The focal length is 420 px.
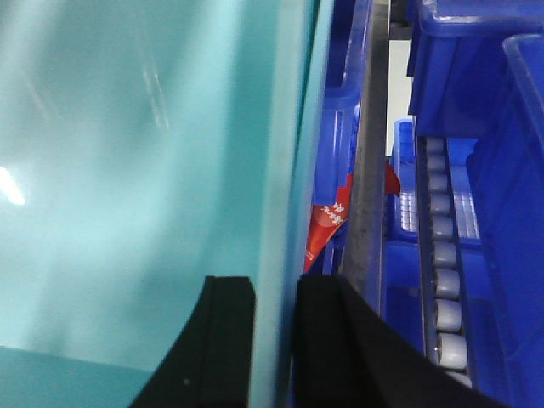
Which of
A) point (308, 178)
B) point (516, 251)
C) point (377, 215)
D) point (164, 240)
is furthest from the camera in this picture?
point (377, 215)

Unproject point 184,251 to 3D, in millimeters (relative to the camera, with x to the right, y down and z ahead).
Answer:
(-46, 33, 223)

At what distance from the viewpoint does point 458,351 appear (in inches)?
15.22

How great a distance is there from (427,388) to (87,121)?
0.213m

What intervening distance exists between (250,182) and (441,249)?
0.313 meters

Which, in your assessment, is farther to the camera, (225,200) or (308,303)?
(225,200)

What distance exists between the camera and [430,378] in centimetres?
7.0

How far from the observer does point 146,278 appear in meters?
0.218

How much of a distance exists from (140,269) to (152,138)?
7.0 cm

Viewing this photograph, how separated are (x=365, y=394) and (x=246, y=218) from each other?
16.2 centimetres

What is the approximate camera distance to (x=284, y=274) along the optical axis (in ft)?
0.371

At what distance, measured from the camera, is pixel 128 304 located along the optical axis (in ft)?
0.706

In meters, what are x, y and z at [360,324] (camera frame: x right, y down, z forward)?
(0.019, 0.028, 0.089)

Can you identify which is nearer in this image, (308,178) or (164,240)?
(308,178)

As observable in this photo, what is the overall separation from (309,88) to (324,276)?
0.072 m

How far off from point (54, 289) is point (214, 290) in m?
0.153

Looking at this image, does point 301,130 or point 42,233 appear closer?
point 301,130

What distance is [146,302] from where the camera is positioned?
216 millimetres

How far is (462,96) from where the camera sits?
0.537m

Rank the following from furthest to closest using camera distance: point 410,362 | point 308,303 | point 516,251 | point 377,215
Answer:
point 377,215, point 516,251, point 308,303, point 410,362

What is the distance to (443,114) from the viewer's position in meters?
0.563

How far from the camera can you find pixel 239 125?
232 millimetres

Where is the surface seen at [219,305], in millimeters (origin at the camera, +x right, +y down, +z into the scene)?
(-12, 26, 95)
